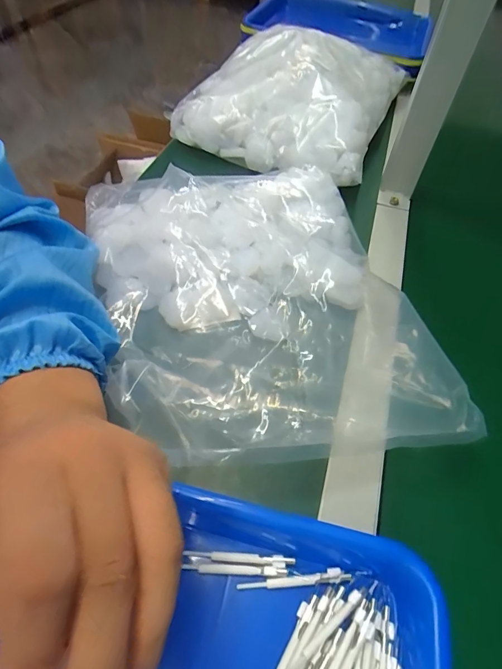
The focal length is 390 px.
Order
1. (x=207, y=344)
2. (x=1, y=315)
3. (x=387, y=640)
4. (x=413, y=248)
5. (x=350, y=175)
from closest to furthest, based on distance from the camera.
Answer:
(x=387, y=640) < (x=1, y=315) < (x=207, y=344) < (x=350, y=175) < (x=413, y=248)

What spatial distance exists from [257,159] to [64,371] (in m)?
0.372

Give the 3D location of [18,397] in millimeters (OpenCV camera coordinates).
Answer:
(-134, 36, 223)

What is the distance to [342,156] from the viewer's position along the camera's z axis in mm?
452

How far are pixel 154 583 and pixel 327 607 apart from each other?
133mm

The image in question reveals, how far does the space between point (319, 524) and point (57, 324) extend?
0.208 meters

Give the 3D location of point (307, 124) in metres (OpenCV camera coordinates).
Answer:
(0.068, -0.251, 0.462)

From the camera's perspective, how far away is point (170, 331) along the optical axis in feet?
1.156

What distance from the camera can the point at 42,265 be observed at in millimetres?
267

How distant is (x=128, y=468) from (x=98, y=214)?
1.094 ft

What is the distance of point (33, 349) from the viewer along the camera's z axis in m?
0.238

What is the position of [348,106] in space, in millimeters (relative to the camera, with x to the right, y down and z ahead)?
(125, -291, 494)

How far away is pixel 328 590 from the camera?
235 millimetres

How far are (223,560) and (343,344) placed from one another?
209 mm

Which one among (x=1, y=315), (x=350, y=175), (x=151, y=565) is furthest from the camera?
(x=350, y=175)

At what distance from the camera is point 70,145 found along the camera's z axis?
60.52 inches

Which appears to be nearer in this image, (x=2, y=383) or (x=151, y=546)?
(x=151, y=546)

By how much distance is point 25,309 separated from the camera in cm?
25.9

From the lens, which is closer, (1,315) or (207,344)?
(1,315)

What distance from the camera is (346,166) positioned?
452 millimetres

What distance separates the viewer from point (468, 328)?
0.839m

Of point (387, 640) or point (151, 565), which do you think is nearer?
point (151, 565)

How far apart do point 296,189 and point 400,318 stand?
182 millimetres
